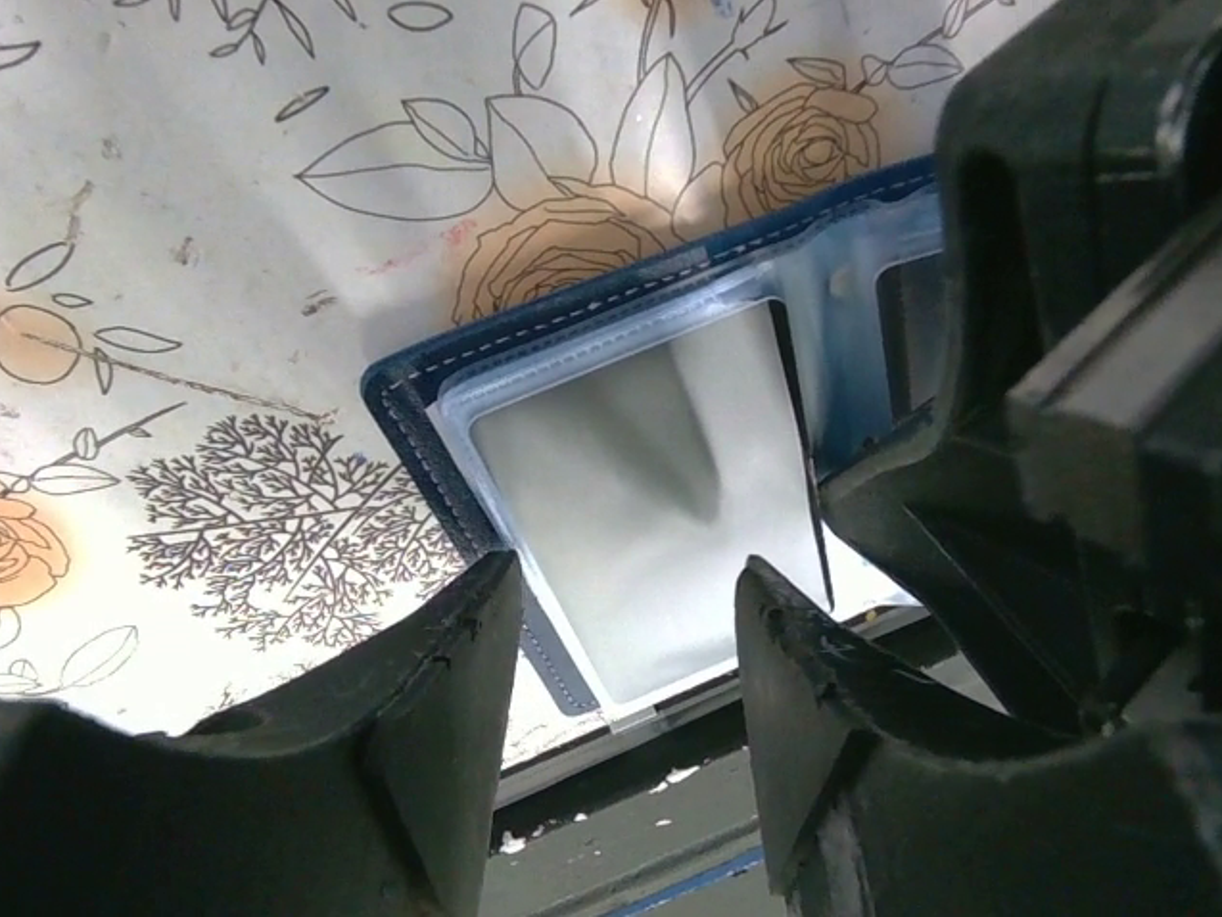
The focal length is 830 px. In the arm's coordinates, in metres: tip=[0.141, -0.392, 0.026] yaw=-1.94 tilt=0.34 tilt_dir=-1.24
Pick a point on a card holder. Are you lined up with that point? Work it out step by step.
Card holder: pixel (605, 407)
Where the gripper would land: (611, 538)
Error right in the picture ≈ -0.001 m
Error up in the picture ≈ 0.030 m
Picture right, in the arm's axes = (cos(yaw), sin(yaw)) = (cos(-1.94), sin(-1.94)) = (-0.361, -0.933)
Picture up, in the arm's axes = (-sin(yaw), cos(yaw)) = (0.933, -0.361)
Move = error right · picture right + error up · picture up = -0.001 · (-0.361, -0.933) + 0.030 · (0.933, -0.361) = (0.028, -0.010) m
Goal = tip + move = (0.141, -0.392) + (0.028, -0.010) = (0.169, -0.402) m
Distance to move = √(0.028² + (-0.010)²) = 0.030 m
Lined up (within 0.02 m)? 0.030 ≥ 0.02, so no
